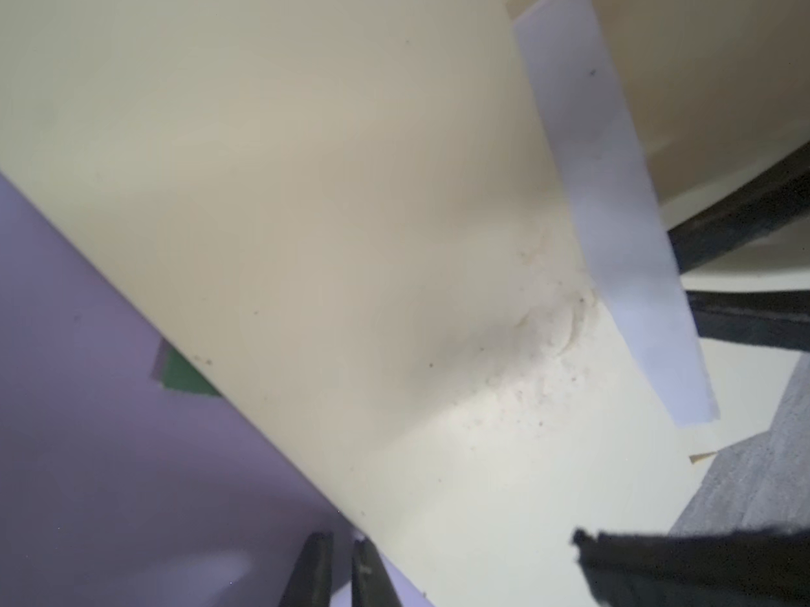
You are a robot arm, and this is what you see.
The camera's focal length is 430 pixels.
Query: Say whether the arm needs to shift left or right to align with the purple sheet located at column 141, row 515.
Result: Left.
